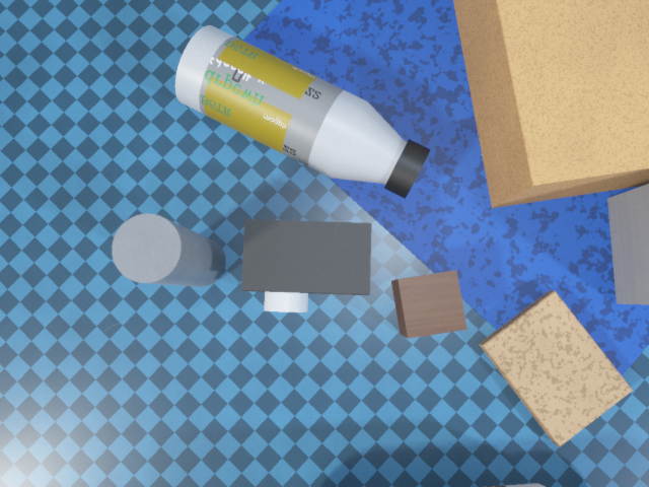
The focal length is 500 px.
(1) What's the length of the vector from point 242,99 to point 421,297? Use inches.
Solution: 5 inches.
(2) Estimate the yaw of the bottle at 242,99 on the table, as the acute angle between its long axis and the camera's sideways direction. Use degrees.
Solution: 27 deg.
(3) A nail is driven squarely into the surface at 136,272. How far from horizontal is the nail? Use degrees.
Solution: 90 deg.
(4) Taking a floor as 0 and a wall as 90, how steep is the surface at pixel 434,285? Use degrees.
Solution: 0 deg.
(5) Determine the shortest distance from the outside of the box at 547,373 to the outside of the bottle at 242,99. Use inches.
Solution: 4 inches.
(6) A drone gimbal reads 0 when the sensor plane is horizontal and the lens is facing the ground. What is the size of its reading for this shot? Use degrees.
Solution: 6 deg.
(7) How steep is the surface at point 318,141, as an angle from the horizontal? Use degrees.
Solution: 35 deg.
